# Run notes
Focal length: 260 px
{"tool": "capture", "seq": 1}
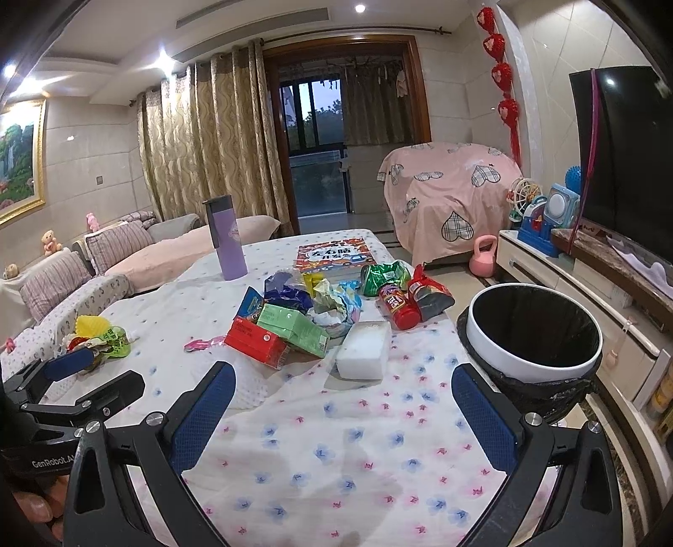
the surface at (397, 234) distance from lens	167.2 cm
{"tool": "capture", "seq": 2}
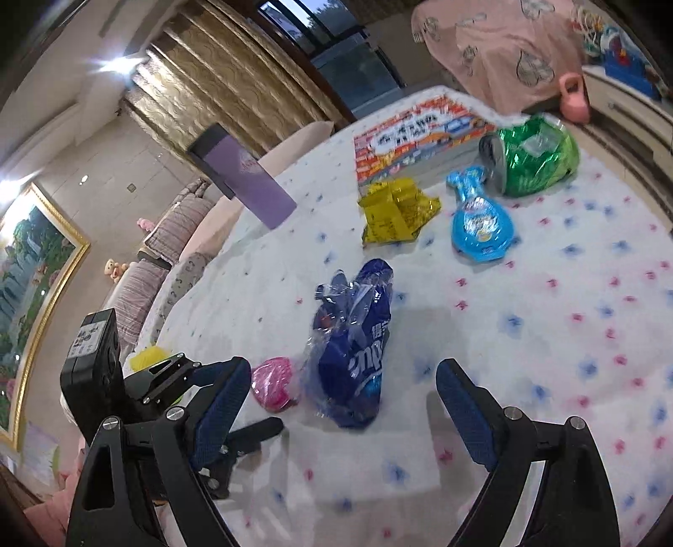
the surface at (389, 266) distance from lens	17.1 cm
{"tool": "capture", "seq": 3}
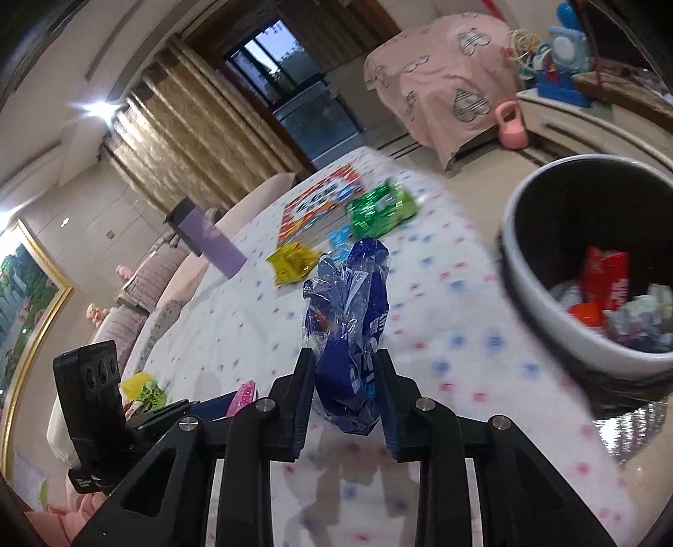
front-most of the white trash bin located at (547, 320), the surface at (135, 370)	the white trash bin located at (547, 320)
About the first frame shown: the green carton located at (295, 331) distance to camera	25.6 cm
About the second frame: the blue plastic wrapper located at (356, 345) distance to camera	12.4 cm
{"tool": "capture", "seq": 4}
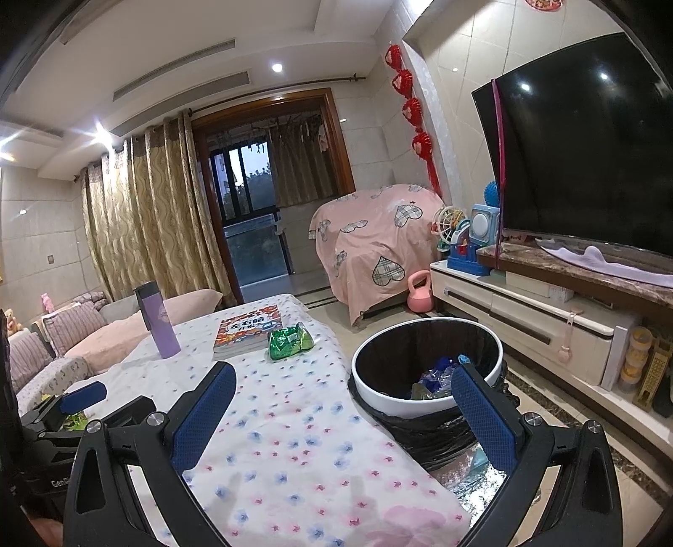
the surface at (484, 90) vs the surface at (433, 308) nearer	the surface at (484, 90)
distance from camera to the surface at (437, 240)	151.4 cm
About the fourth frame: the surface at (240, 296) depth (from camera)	250.1 cm
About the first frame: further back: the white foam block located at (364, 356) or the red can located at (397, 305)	the red can
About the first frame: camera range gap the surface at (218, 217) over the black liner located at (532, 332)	16.3 cm
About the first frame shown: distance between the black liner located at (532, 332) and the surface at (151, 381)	58.5 cm
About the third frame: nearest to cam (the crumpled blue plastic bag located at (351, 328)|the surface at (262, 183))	the crumpled blue plastic bag located at (351, 328)
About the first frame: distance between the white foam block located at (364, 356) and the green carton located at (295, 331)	7.4 cm
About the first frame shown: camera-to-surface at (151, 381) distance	27.3 cm
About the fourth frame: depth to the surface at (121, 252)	194.0 cm
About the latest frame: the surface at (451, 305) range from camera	133.9 cm
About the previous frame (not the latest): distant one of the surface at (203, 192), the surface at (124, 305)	the surface at (203, 192)
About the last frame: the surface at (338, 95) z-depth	211.5 cm
